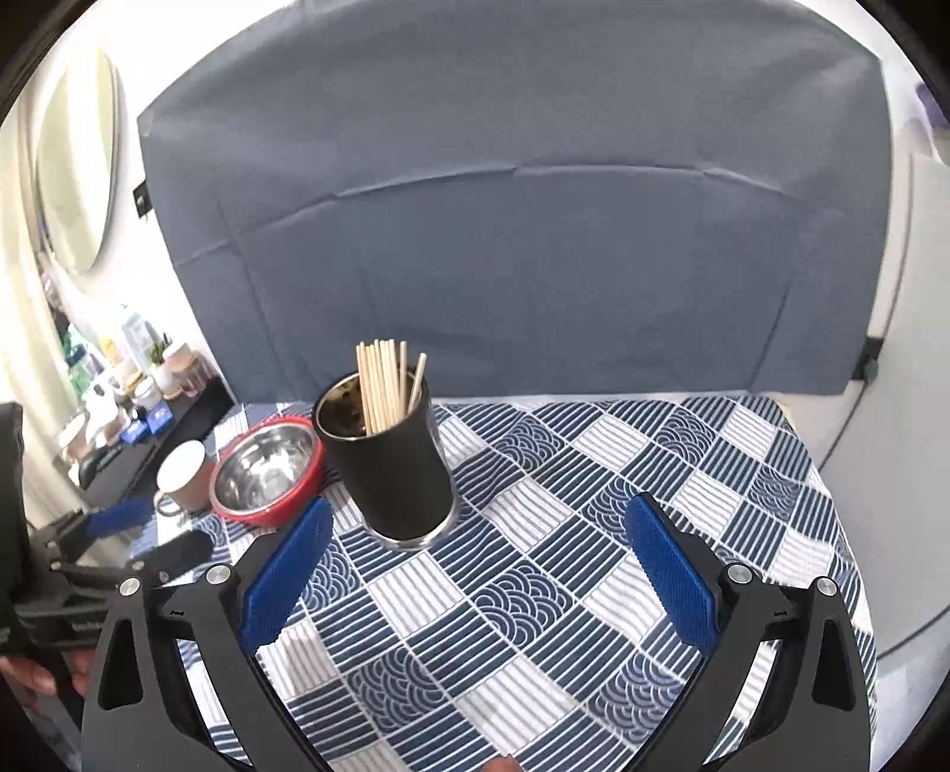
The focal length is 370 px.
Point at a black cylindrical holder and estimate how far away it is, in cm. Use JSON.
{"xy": [397, 475], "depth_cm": 30.3}
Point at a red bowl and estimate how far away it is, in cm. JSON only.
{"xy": [288, 435], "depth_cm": 46.3}
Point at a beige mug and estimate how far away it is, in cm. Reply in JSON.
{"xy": [183, 478], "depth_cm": 38.7}
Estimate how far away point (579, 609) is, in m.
0.286
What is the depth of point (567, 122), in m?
0.286
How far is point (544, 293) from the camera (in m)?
0.417
